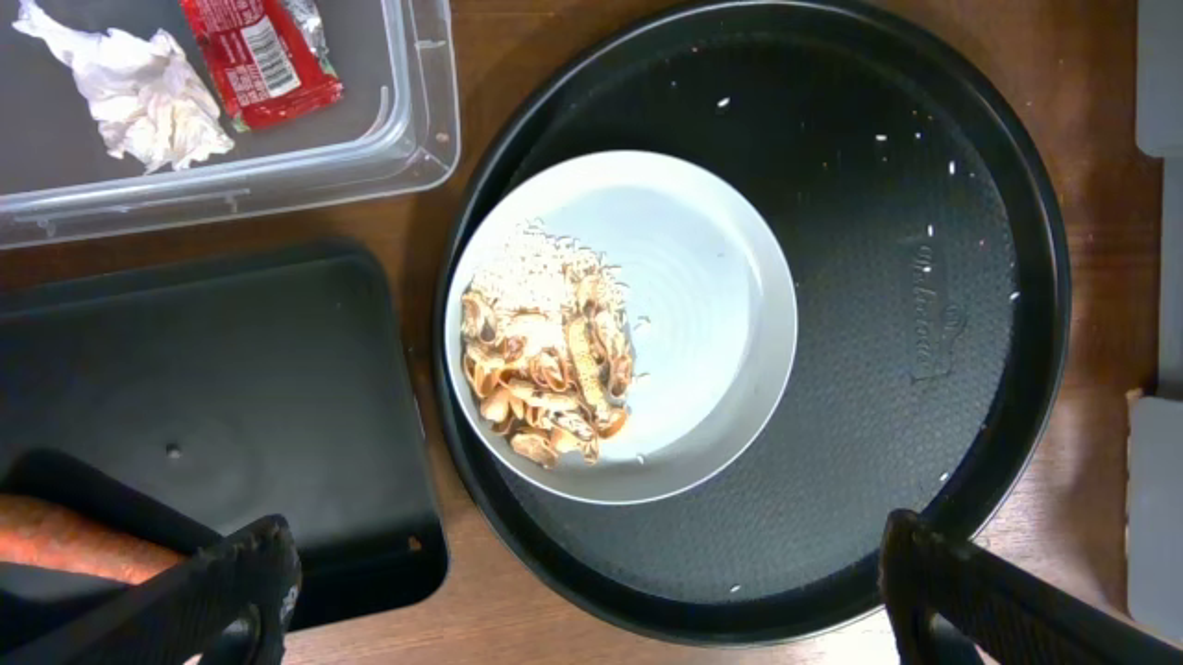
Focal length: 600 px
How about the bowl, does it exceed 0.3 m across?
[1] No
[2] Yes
[1] No
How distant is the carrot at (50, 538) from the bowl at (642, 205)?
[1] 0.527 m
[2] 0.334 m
[2] 0.334 m
